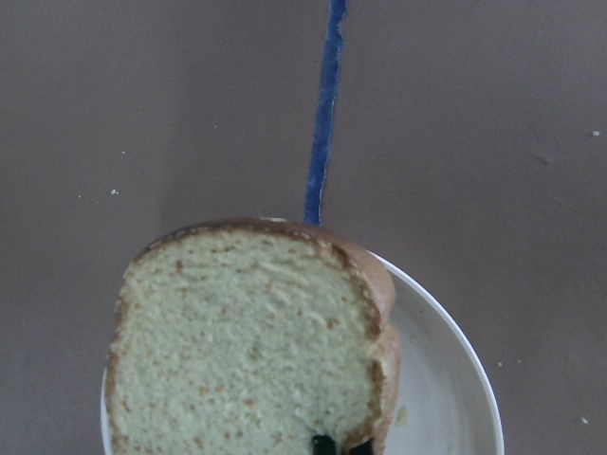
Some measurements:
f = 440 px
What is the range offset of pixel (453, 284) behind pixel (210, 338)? ~6.6 centimetres
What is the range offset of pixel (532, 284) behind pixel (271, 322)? ~6.3 centimetres
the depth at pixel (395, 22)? ~22.4 centimetres
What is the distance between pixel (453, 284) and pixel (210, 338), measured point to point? ~12.7 centimetres
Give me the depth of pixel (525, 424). ~21.4 centimetres
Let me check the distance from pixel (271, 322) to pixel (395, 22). ~16.7 centimetres
